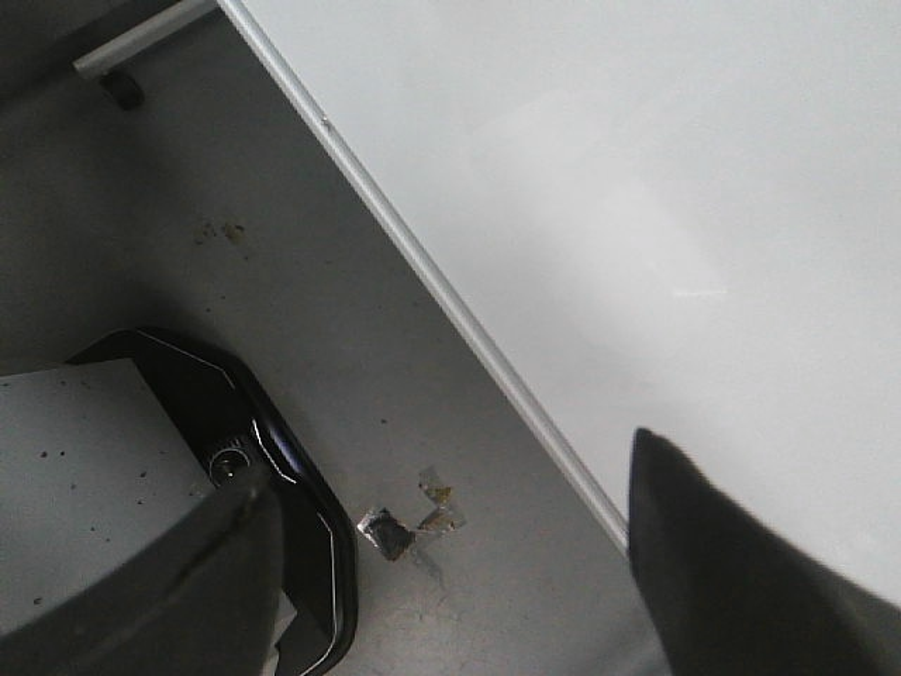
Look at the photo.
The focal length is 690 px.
Operator: The whiteboard near (642, 196): offset from the fingertips, in the hand frame in centimetres?
Robot: right 8.0 / up 1.6 / forward 20.4
